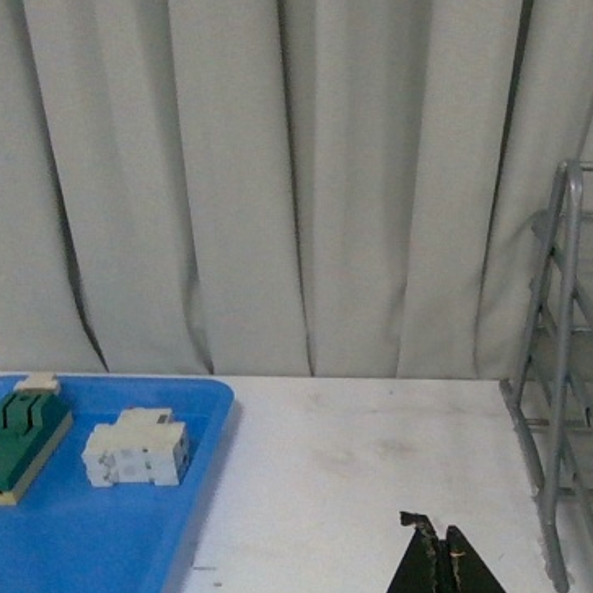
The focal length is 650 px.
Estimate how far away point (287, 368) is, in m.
0.712
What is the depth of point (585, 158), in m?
0.561
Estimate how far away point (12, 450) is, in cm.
54.6
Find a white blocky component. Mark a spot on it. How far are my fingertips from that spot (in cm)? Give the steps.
Where the fingertips would meet: pixel (426, 524), depth ≈ 10.2 cm
White blocky component: pixel (139, 450), depth ≈ 54.0 cm
Ahead = object depth − fingertip depth = 54.0 − 10.2 = 43.8 cm
Right of the fingertips ≈ -20.0 cm
Down from the fingertips ≈ 3.1 cm
Total distance = √(ahead² + right² + down²) = √(43.8² + (-20.0)² + 3.1²) = 48.2 cm
